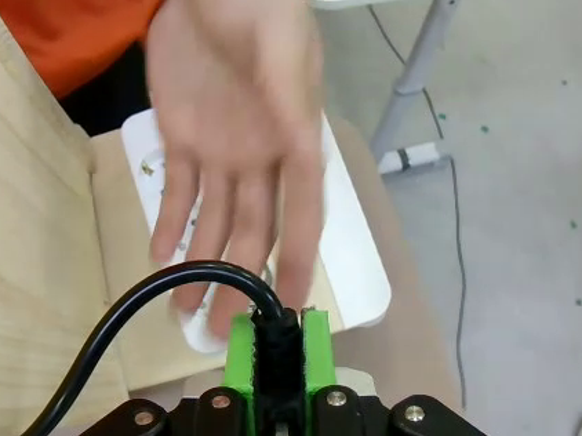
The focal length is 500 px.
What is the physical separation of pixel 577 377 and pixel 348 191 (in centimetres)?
128.1

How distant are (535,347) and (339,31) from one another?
1.179 metres

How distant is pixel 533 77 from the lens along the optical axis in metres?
1.562

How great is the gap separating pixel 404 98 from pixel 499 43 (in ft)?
2.865

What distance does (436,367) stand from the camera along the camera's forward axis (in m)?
0.386

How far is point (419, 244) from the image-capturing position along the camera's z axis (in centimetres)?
136.1

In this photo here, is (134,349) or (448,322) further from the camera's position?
(448,322)

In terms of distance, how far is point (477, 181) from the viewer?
1.424m

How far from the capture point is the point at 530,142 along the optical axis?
1.477 metres

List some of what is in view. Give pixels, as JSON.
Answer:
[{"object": "cable", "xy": [126, 315]}]

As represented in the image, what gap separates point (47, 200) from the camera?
25.9cm

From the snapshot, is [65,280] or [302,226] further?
[65,280]

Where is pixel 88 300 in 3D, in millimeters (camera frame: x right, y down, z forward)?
(-126, 52, 293)

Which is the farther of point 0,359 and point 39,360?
point 39,360

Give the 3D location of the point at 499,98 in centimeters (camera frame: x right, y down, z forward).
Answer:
(69.3, -38.9, 152.2)

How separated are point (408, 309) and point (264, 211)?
0.222m

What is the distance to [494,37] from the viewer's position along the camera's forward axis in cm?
160.7

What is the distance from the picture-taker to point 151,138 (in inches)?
13.34
